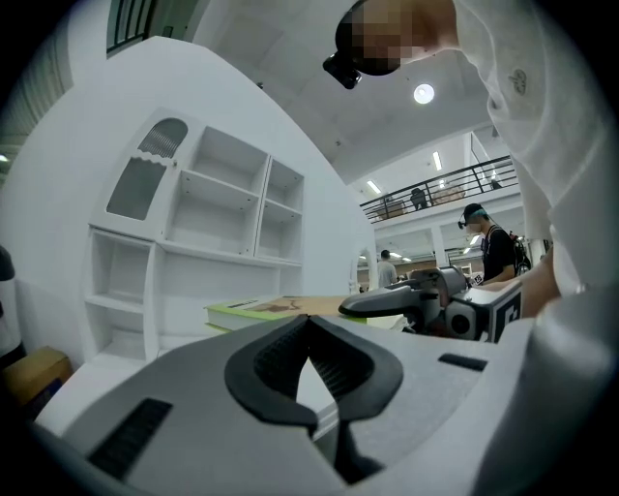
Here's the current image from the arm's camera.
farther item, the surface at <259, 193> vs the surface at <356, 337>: the surface at <259, 193>
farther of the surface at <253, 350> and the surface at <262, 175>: the surface at <262, 175>
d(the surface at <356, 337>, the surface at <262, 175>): 822 mm
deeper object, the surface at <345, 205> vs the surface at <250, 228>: the surface at <345, 205>
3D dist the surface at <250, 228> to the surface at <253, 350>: 686 mm
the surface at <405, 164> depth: 3296 mm
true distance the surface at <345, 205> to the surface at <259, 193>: 1155 mm
